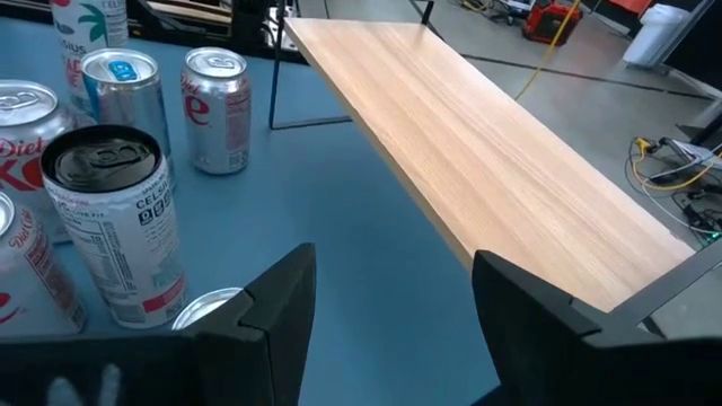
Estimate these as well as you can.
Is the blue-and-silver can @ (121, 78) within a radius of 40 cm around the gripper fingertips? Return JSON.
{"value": true}
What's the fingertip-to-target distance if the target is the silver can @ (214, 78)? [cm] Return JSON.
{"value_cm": 30.7}
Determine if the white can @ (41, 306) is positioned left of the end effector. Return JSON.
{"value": true}
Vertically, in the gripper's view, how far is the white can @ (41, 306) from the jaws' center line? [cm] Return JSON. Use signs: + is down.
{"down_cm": 7.8}
